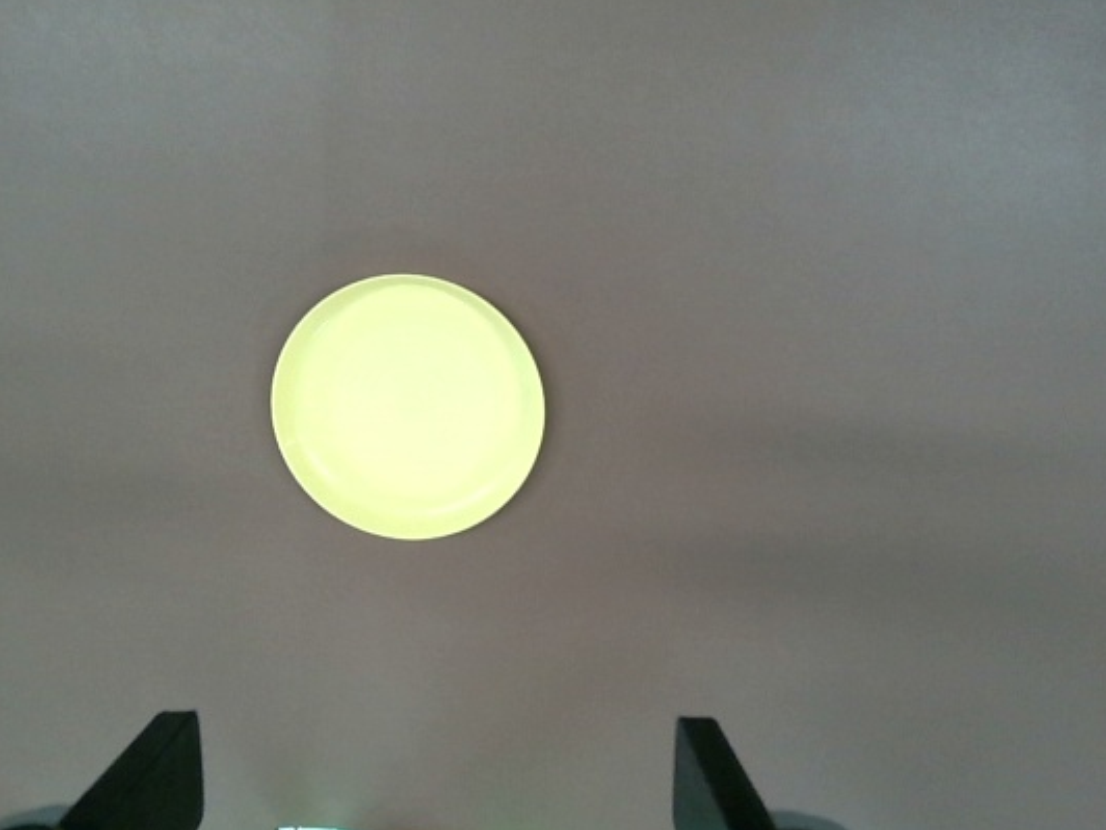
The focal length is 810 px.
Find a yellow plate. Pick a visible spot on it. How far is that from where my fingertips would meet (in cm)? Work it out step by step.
Where the fingertips would meet: pixel (447, 737), depth: about 16.4 cm
Yellow plate: pixel (408, 398), depth: about 55.7 cm
Ahead = object depth - fingertip depth = 55.7 - 16.4 = 39.3 cm
Right of the fingertips: about -5.2 cm
Down from the fingertips: about -9.1 cm
Distance = sqrt(ahead^2 + right^2 + down^2) = sqrt(39.3^2 + (-5.2)^2 + (-9.1)^2) = 40.7 cm
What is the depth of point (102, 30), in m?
0.50
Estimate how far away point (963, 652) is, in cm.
60.4
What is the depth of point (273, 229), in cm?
53.3
